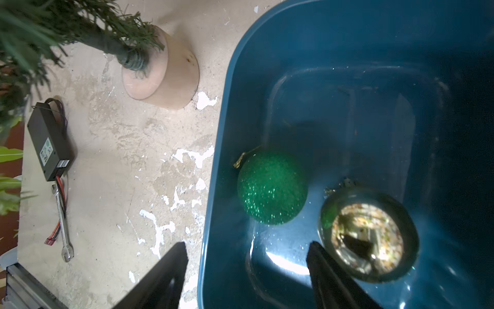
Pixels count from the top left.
[request] Could you work out the distance between the green bauble at (271,187) and the gold bauble at (368,232)? In mm, please.
[reply] ~64 mm
[request] What's the actual width across the green bauble at (271,187)? In mm, please.
[reply] ~53 mm
[request] What's the z-distance of the green bauble at (271,187) from the camera? In mm, please.
[reply] ~124 mm
